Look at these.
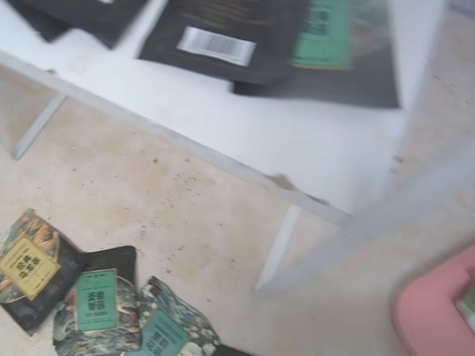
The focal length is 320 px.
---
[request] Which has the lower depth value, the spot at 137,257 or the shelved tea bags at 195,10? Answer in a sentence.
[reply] Between the spot at 137,257 and the shelved tea bags at 195,10, the one that comes first in depth is the shelved tea bags at 195,10.
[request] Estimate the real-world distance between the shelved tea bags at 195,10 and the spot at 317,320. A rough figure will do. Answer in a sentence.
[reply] The straight-line distance between the shelved tea bags at 195,10 and the spot at 317,320 is 244 mm.
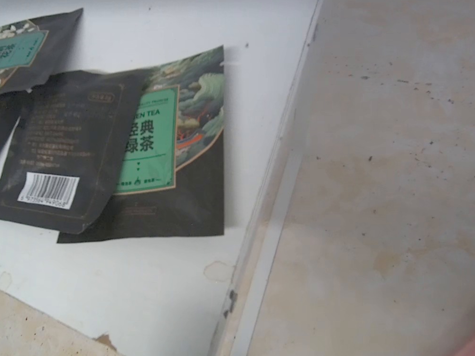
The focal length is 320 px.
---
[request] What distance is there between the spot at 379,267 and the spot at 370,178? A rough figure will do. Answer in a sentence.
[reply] The vector from the spot at 379,267 to the spot at 370,178 has a length of 72 mm.
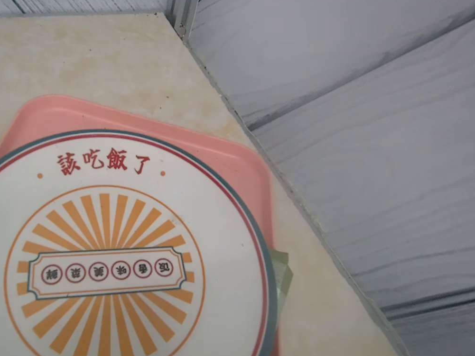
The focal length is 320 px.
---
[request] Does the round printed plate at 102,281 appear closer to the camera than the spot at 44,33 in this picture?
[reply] yes
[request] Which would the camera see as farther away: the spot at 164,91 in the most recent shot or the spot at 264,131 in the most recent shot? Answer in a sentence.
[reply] In terms of distance to the camera, between the spot at 164,91 in the most recent shot and the spot at 264,131 in the most recent shot the larger belongs to the spot at 264,131 in the most recent shot.
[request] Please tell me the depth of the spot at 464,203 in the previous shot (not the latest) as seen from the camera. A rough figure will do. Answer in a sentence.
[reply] The range from the camera to the spot at 464,203 in the previous shot (not the latest) is 296 mm.
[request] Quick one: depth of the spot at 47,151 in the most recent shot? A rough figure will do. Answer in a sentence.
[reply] The depth of the spot at 47,151 in the most recent shot is 198 mm.
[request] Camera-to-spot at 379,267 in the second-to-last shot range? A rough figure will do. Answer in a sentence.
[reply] The distance from the camera to the spot at 379,267 in the second-to-last shot comes out to 278 mm.
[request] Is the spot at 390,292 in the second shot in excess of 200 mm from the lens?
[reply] yes
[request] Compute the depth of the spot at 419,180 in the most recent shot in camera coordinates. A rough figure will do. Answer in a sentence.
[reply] The distance between the lens and the spot at 419,180 in the most recent shot is 299 mm.
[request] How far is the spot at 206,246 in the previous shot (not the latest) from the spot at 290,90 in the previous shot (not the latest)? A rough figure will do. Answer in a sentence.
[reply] The vector from the spot at 206,246 in the previous shot (not the latest) to the spot at 290,90 in the previous shot (not the latest) has a length of 72 mm.
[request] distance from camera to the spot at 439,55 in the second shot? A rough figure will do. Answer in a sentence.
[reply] The distance from the camera to the spot at 439,55 in the second shot is 359 mm.
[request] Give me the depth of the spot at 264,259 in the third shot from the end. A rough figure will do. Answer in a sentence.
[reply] Seen from the camera, the spot at 264,259 in the third shot from the end lies at a depth of 306 mm.
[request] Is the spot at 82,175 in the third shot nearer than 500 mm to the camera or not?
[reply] yes
